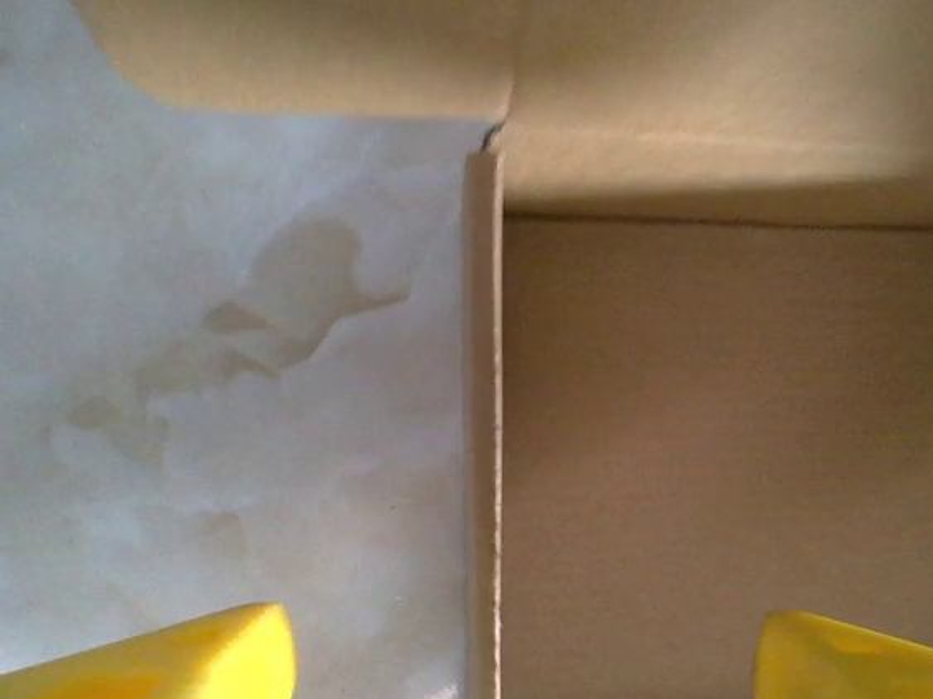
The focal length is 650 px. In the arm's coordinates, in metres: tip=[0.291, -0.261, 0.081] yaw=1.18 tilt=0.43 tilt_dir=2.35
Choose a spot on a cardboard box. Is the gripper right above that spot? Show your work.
Cardboard box: pixel (779, 285)
Spot straight below the gripper: (476, 528)
Gap right in the picture ~ 0.076 m
Gap up in the picture ~ 0.059 m
Picture right, in the arm's axes = (cos(yaw), sin(yaw)) = (cos(1.18), sin(1.18)) = (0.381, 0.925)
Picture up, in the arm's axes = (-sin(yaw), cos(yaw)) = (-0.925, 0.381)
Move = gap right * picture right + gap up * picture up = 0.076 * (0.381, 0.925) + 0.059 * (-0.925, 0.381) = (-0.026, 0.093) m
Goal = tip + move = (0.291, -0.261) + (-0.026, 0.093) = (0.265, -0.168) m
Length of the move = sqrt((-0.026)**2 + 0.093**2) = 0.097 m
Lined up (within 0.02 m)? 0.097 >= 0.02, so no
